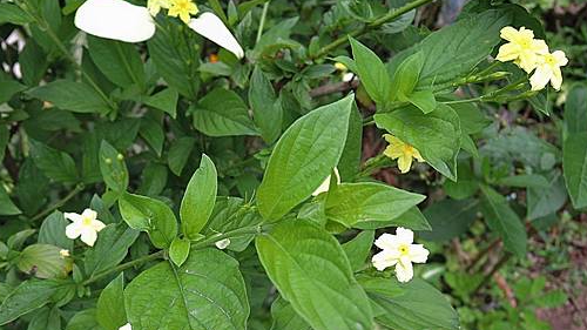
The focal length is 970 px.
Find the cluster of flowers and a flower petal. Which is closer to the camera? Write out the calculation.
Cluster of flowers: at (532, 58), depth ≈ 52.7 cm
Flower petal: at (115, 19), depth ≈ 59.7 cm
Depths: 52.7 < 59.7
Answer: cluster of flowers
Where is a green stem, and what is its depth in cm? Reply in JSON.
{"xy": [390, 17], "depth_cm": 59.1}
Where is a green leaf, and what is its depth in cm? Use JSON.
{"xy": [191, 320], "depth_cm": 48.4}
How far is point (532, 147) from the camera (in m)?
0.877
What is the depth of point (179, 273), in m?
0.499
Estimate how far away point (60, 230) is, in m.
0.609
